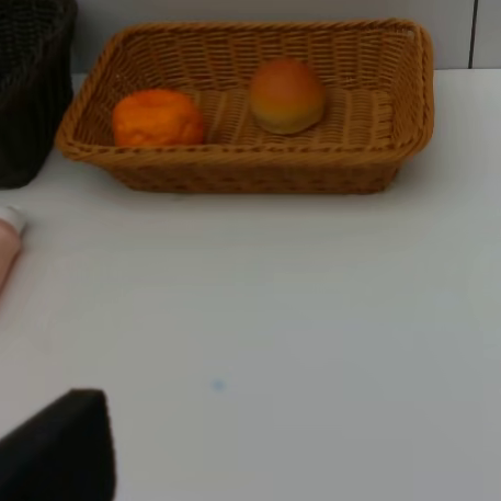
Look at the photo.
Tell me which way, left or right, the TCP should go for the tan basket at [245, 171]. left
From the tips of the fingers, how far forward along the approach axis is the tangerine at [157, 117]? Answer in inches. approximately 16.4 in
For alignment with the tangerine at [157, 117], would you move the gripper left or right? left
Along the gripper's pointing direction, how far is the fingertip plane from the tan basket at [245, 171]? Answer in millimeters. approximately 397 mm
